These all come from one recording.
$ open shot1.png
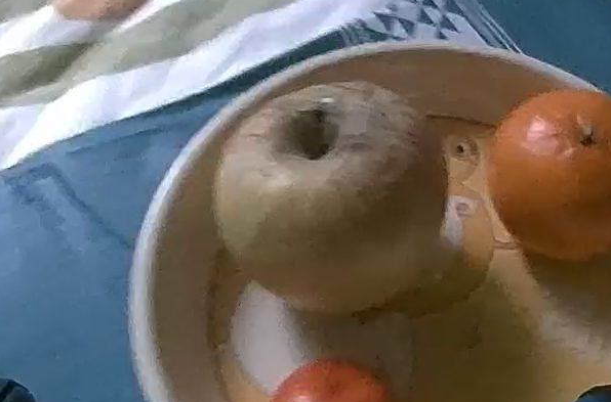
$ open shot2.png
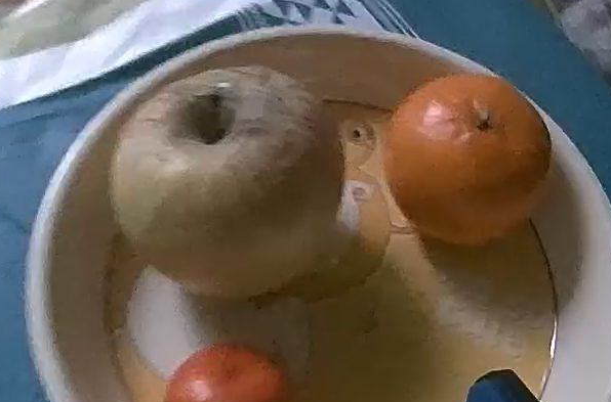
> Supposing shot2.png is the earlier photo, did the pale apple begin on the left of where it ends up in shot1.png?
Yes.
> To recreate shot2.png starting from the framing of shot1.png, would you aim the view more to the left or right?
Right.
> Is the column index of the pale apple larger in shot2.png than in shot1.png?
No.
